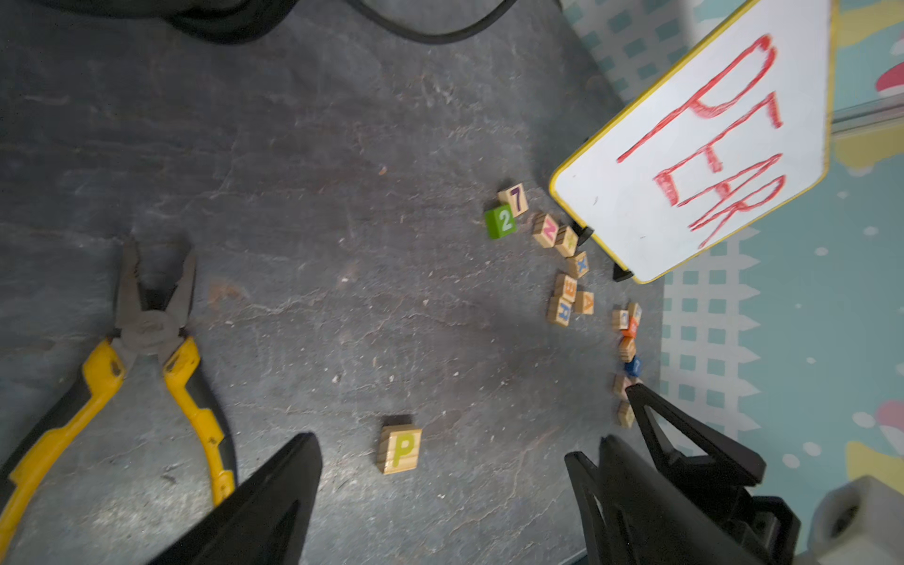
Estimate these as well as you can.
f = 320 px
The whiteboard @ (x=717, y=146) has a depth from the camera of 376 mm.
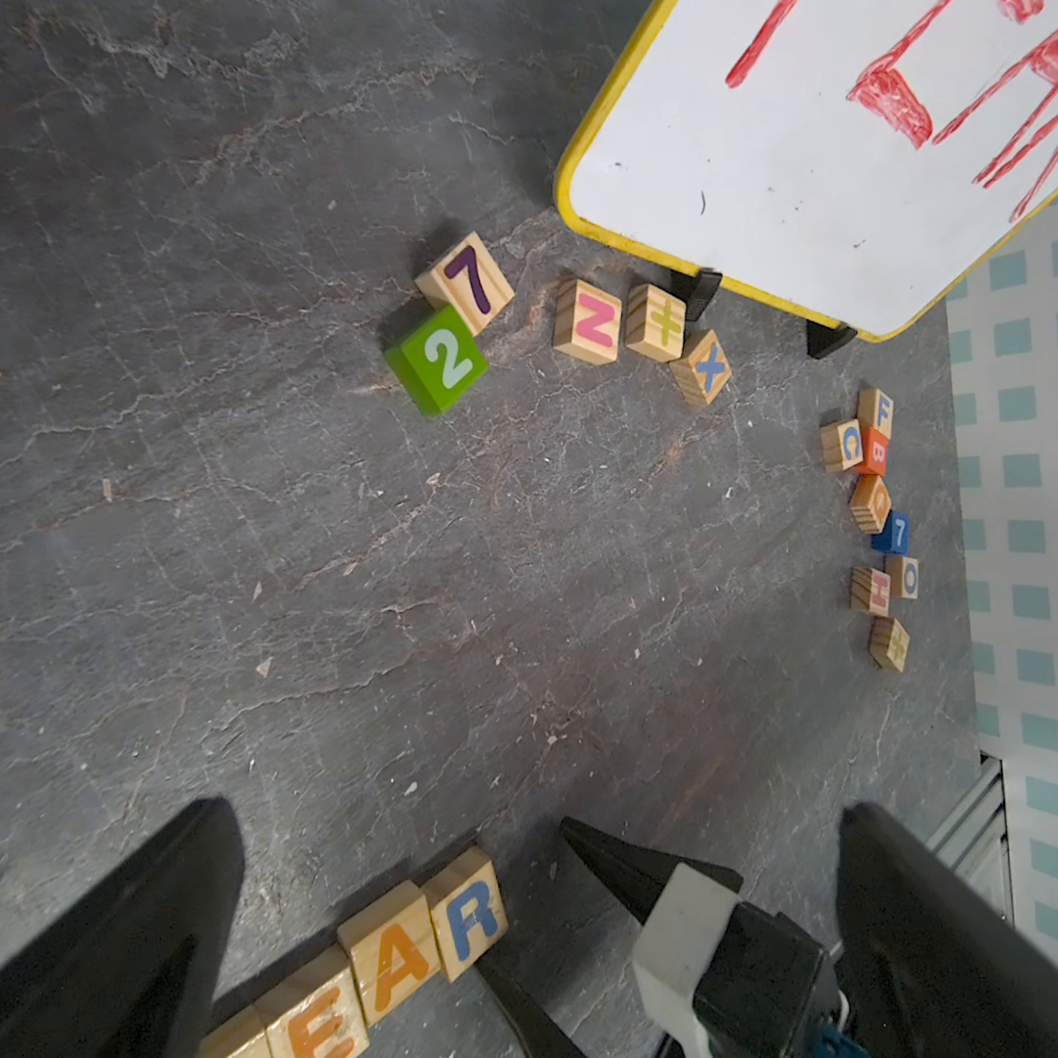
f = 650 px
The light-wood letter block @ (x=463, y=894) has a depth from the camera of 250 mm.
